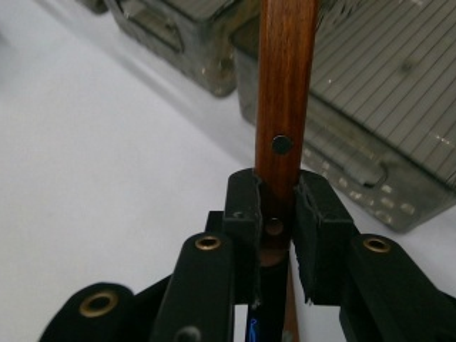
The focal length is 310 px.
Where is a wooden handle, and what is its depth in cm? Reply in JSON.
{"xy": [288, 16], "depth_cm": 7.5}
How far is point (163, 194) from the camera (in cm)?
22.8
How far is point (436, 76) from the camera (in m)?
0.253
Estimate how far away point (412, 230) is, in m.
0.204
